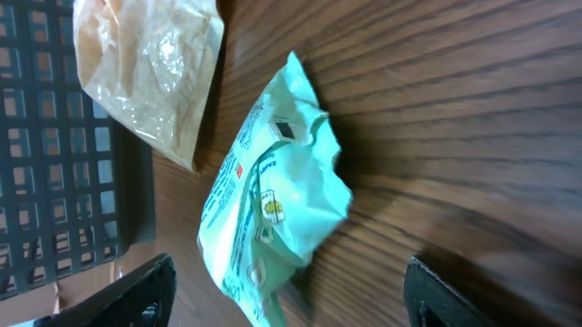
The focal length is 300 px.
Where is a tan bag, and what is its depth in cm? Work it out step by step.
Pixel: (148, 40)
Opposite edges: (82, 85), (209, 85)
Size in pixels = 209 - 82 = 127 px
Actual size ≈ 8.6 cm
Depth = focal length * actual size / size in pixels = 300 * 8.6 / 127 = 20.3 cm
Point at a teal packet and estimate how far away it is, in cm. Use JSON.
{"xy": [279, 198], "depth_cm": 9.7}
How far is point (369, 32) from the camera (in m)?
0.112
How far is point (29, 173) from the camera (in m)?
0.286
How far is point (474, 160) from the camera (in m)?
0.087
